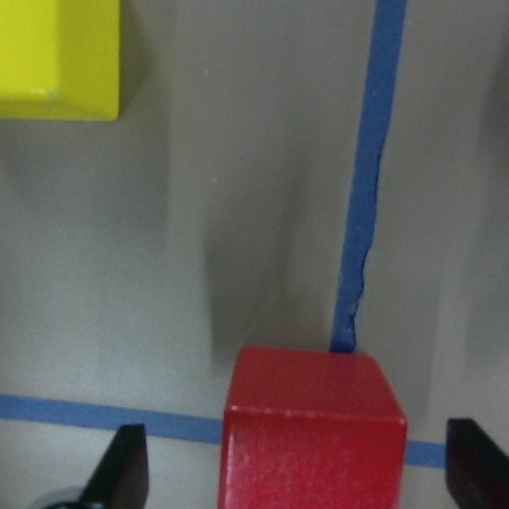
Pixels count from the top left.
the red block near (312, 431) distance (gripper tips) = 31 millimeters
